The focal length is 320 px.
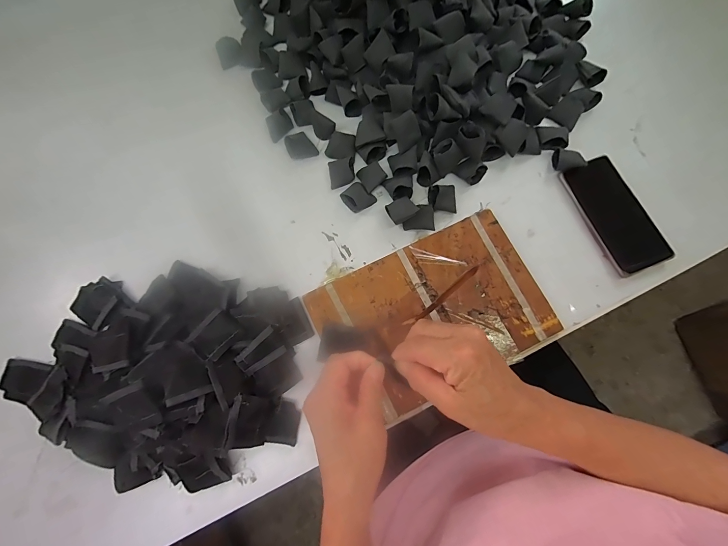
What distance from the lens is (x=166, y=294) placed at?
40.2 cm

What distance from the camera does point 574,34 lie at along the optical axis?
48.6 cm

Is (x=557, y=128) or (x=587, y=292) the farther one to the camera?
(x=557, y=128)

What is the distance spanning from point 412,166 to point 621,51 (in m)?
0.696

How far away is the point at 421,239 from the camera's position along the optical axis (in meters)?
0.416

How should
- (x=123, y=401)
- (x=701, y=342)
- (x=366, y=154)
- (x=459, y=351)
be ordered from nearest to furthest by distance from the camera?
1. (x=459, y=351)
2. (x=123, y=401)
3. (x=366, y=154)
4. (x=701, y=342)

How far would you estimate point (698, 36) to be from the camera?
60.2cm

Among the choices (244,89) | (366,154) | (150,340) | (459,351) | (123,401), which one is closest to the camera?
(459,351)

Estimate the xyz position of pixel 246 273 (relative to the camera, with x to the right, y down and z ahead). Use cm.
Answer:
(-15.3, 0.0, 41.0)

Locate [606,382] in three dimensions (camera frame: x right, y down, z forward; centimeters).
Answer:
(83.7, 37.9, 108.7)

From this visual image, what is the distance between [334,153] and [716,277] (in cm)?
146.7

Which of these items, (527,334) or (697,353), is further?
(697,353)

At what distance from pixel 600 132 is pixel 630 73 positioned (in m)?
0.138

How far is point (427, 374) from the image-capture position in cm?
24.3

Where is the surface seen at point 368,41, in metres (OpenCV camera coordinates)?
(0.006, -0.336, 0.458)

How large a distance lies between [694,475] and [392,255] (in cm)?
32.1

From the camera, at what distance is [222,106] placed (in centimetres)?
51.8

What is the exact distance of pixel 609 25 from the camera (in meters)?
0.704

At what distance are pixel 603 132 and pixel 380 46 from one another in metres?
0.718

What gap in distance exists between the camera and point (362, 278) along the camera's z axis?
40.2 centimetres

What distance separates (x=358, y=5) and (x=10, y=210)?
0.584 metres

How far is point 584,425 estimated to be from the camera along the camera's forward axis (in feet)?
0.778

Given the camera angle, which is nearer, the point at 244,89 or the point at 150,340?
the point at 150,340
